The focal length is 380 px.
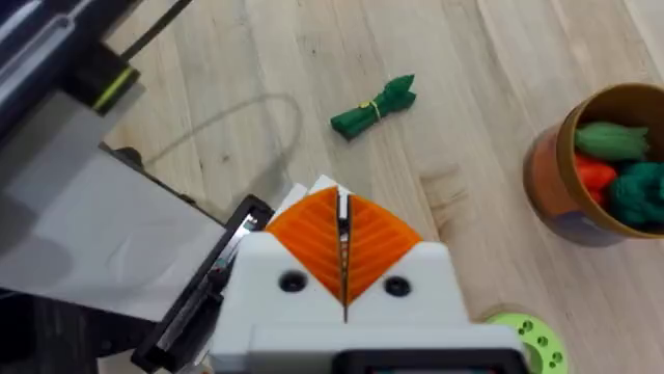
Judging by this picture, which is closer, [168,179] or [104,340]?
[104,340]

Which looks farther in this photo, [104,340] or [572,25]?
[572,25]

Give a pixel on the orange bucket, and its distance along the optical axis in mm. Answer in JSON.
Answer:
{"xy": [550, 177], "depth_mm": 361}

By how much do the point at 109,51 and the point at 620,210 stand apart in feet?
1.338

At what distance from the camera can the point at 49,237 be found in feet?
0.429

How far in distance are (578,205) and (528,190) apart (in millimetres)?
83

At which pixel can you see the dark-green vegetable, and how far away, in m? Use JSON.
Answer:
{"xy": [374, 107], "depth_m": 0.413}

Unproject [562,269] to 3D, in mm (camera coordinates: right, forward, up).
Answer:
(239, 401, -93)

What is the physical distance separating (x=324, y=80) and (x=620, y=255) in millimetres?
378

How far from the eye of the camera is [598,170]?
1.175 ft

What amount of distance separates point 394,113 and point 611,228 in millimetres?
234

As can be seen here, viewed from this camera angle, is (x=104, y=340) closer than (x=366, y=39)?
Yes

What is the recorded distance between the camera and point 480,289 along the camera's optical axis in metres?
0.393

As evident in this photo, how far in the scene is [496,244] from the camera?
40.5cm

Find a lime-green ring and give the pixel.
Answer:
(529,338)

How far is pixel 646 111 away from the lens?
0.367 metres

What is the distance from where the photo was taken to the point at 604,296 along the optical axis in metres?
0.396

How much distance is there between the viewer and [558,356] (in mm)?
366

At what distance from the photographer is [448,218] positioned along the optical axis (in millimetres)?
410

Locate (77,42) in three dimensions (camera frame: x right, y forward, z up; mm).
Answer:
(-72, 105, 39)
